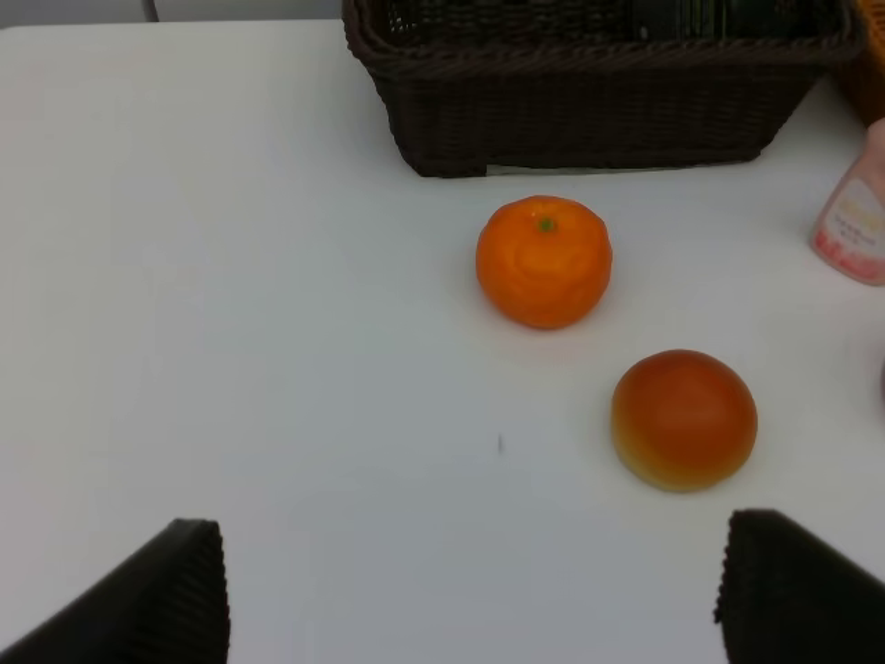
### Scanning upward from the bottom edge of the image, which of the red-orange fruit at (686, 419) or the tangerine at (545, 259) do you hit last? Format: JSON
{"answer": "the tangerine"}

### If the tangerine at (545, 259) were nudged slightly to the right in the image, would the gap between it and the red-orange fruit at (686, 419) in the photo shrink? Format: JSON
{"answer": "yes"}

### If things can only be pushed leftward in the camera's view, which of the tangerine at (545, 259) or the red-orange fruit at (686, 419) should be pushed to widen the gap between them? Format: JSON
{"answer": "the tangerine"}

### Suppose the image is mirrored top-to-bottom; is the red-orange fruit at (686, 419) then positioned lower in it than the tangerine at (545, 259)? Format: JSON
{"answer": "no"}

